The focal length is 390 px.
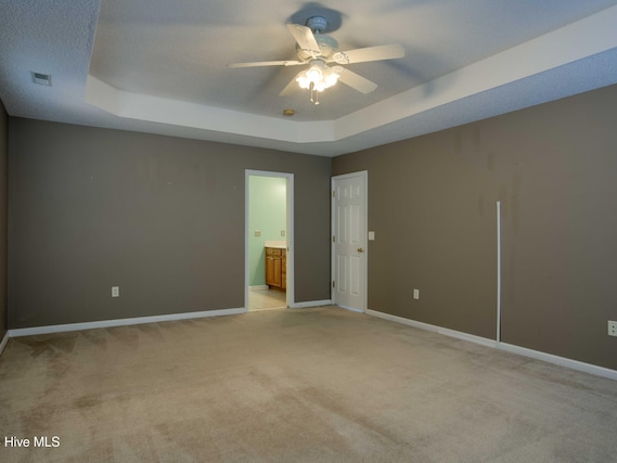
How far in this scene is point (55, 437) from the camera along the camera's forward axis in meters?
2.21

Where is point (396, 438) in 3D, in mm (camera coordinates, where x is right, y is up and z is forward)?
(494, -1165, 2219)

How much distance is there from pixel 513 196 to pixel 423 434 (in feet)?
8.43

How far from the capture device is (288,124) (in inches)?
208

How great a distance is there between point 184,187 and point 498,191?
373 cm

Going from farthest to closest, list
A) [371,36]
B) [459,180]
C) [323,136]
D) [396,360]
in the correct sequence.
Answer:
[323,136]
[459,180]
[396,360]
[371,36]

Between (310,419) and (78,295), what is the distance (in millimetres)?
3399

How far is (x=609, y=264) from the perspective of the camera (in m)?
3.19

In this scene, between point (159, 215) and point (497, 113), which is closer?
point (497, 113)

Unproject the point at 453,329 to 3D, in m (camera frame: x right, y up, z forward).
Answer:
(1.62, -1.09, 4.41)

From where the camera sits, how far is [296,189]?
602 centimetres

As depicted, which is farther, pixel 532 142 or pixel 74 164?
pixel 74 164

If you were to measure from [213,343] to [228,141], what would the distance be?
106 inches

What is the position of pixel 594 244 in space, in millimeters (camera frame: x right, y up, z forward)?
(2378, -108, 3281)

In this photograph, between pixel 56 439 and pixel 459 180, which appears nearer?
pixel 56 439

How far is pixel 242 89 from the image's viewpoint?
4097 millimetres

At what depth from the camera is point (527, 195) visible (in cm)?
374

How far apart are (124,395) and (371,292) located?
356cm

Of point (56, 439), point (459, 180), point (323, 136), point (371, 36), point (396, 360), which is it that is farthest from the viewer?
point (323, 136)

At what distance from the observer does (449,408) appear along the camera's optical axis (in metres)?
2.60

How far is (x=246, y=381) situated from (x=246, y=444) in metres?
0.91

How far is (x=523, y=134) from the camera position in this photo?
3.79 meters

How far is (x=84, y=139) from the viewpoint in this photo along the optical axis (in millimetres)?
4567
